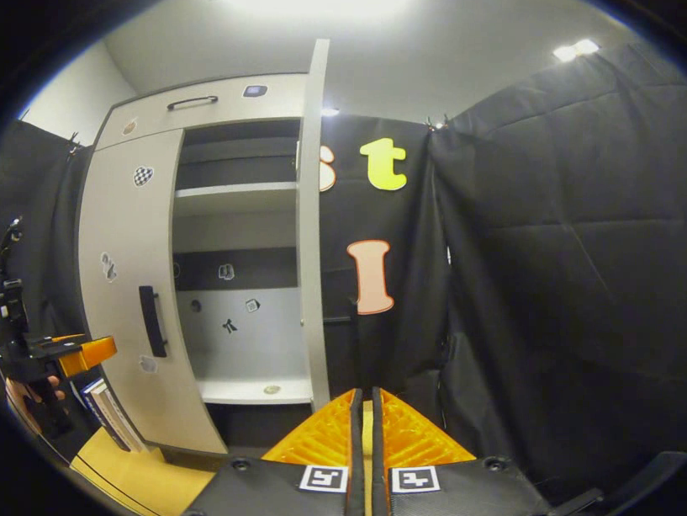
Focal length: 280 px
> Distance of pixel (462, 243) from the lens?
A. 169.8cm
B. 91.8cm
B.
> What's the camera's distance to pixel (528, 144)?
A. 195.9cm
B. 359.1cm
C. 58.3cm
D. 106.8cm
C.
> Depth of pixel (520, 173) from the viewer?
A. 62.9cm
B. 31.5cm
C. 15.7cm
A.
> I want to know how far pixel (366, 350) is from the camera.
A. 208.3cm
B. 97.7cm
B.
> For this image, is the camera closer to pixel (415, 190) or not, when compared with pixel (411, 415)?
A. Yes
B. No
B.
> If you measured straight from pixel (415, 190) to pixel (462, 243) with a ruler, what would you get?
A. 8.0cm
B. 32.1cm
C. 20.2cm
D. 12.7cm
B.
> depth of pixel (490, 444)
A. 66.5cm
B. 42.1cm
A.
